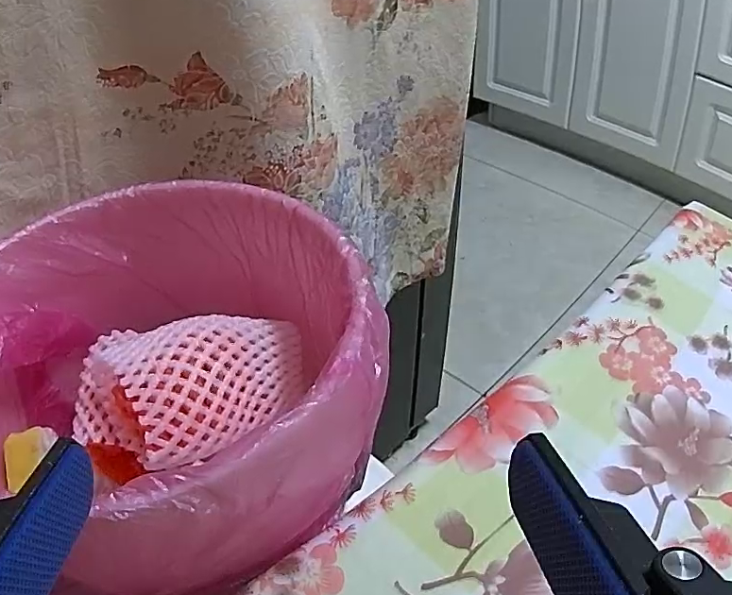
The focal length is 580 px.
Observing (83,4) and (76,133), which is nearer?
(83,4)

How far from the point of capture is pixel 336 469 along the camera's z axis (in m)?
0.240

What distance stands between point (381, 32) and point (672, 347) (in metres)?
0.353

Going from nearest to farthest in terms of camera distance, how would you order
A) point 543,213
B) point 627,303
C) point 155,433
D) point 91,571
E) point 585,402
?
1. point 91,571
2. point 155,433
3. point 585,402
4. point 627,303
5. point 543,213

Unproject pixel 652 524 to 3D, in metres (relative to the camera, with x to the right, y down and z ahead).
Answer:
(0.143, 0.110, 0.246)

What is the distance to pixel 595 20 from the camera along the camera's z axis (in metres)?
1.495

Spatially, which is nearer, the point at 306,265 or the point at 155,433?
the point at 155,433

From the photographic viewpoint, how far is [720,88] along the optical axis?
52.10 inches

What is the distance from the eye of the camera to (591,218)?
155.4cm

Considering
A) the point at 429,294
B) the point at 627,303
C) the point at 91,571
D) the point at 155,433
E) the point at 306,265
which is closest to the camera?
the point at 91,571

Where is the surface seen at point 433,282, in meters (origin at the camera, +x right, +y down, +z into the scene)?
(0.091, -0.020, 0.783)

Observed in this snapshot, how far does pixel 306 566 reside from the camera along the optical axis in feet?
0.785

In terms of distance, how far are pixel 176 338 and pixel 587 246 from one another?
4.428ft

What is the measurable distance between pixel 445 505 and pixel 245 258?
7.89 inches

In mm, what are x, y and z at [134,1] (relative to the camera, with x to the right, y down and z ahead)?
(-142, -189, 314)

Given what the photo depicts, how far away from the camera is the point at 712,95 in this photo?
1351 millimetres

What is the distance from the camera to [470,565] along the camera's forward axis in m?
0.239

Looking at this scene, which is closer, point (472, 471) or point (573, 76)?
point (472, 471)

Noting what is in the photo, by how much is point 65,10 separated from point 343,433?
0.296 metres

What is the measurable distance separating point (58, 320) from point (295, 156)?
0.207 m

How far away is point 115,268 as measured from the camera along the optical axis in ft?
1.190

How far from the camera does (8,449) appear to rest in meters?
0.287

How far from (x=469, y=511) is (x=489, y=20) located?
1845 millimetres
